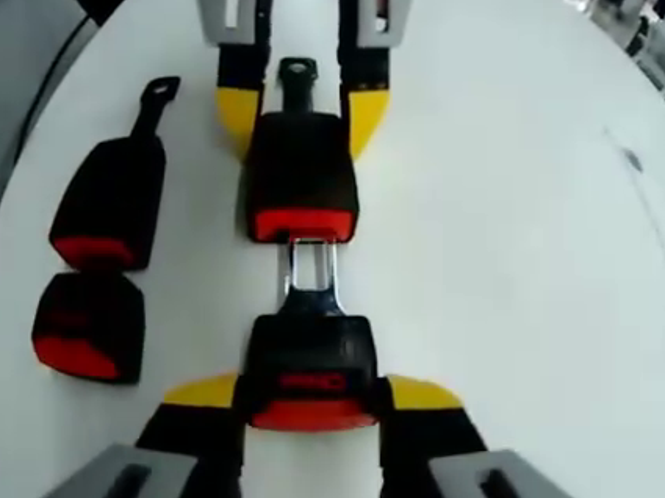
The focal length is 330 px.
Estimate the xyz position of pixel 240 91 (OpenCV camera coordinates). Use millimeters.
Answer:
(-42, -74, 140)

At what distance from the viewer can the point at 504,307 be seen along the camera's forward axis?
0.528 ft

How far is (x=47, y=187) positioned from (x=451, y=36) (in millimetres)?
397

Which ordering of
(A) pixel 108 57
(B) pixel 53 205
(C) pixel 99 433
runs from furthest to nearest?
(A) pixel 108 57 → (B) pixel 53 205 → (C) pixel 99 433

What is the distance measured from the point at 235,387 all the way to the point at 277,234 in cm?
7.5

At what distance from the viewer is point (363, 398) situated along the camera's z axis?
111 millimetres

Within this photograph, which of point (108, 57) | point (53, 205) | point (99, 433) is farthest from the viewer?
point (108, 57)

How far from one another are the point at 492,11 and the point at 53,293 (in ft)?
1.96

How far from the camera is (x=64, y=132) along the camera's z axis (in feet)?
0.58

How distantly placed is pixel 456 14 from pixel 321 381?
441 millimetres

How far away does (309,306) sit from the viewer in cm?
14.1

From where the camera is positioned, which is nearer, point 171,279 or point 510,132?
point 171,279

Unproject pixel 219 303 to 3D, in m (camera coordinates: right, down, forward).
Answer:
(-0.051, 0.025, 0.145)

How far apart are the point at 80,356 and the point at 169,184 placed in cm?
10.7

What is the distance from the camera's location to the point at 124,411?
0.12 m

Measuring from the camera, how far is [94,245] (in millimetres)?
120

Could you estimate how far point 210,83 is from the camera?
0.21 m

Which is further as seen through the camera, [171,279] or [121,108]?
[121,108]

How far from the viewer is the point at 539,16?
1.413 feet

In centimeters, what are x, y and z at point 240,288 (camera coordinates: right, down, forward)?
(-4.3, 1.9, 14.9)

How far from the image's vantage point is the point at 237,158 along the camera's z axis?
0.18 m

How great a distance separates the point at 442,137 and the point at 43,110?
1.088 ft
